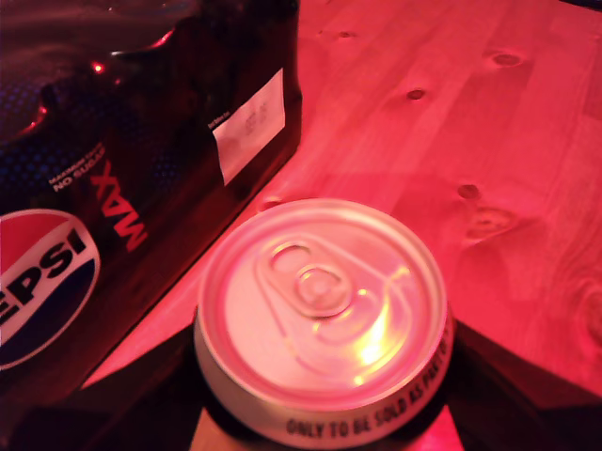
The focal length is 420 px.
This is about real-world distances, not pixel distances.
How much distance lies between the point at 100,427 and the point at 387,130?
0.288m

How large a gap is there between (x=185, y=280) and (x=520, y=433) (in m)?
0.187

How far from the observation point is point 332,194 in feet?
0.917

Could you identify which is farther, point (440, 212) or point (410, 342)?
point (440, 212)

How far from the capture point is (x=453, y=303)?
9.30 inches

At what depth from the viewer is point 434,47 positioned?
395mm

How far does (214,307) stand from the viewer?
93 mm

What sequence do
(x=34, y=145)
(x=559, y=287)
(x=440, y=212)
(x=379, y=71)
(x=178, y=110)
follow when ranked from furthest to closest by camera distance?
(x=379, y=71) > (x=440, y=212) > (x=559, y=287) > (x=178, y=110) > (x=34, y=145)

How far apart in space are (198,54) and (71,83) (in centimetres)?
5.5

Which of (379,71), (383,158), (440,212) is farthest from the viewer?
(379,71)

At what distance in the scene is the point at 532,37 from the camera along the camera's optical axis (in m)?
0.418

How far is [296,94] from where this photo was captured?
0.857 ft

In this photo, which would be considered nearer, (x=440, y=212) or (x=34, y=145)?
(x=34, y=145)

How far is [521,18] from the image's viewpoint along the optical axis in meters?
0.439

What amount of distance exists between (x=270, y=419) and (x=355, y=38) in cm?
38.7

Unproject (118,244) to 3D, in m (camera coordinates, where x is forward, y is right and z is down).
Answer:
(0.175, -0.077, 0.006)

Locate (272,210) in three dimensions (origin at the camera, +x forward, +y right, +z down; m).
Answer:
(0.110, -0.009, -0.005)

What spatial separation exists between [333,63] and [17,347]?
1.031ft

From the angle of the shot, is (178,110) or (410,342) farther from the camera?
(178,110)

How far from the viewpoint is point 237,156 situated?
0.228 meters

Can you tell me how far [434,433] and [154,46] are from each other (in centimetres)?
20.3

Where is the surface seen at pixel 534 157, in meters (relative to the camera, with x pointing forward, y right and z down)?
(0.312, 0.166, -0.054)

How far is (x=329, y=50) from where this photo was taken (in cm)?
38.3
